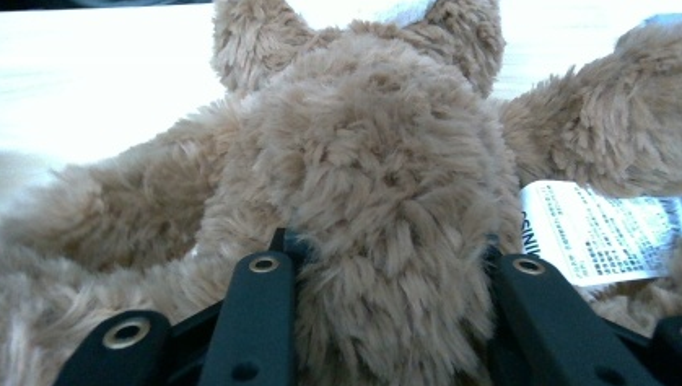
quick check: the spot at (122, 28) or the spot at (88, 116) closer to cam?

the spot at (88, 116)

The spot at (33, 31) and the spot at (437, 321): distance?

53.7 cm

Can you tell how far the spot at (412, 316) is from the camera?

7.3 cm

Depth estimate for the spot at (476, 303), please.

7.5 cm

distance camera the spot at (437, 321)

7.3 cm

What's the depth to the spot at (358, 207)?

8.2 cm

